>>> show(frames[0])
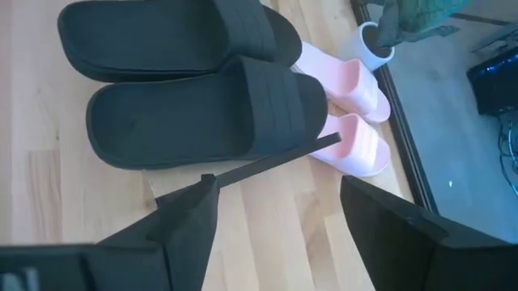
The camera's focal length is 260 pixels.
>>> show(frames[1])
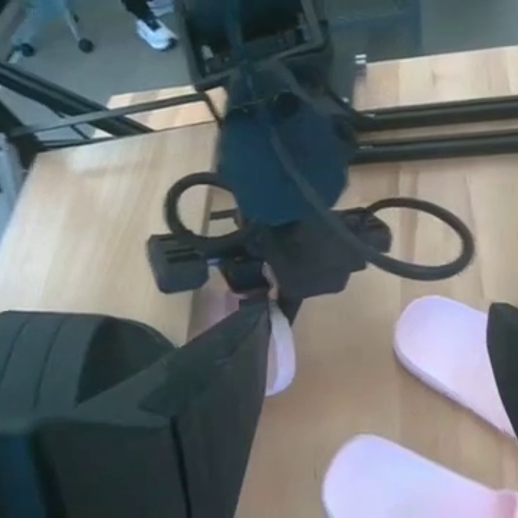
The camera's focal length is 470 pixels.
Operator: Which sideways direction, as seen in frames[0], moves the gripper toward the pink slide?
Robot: right
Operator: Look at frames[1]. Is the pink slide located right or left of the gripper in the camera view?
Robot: right
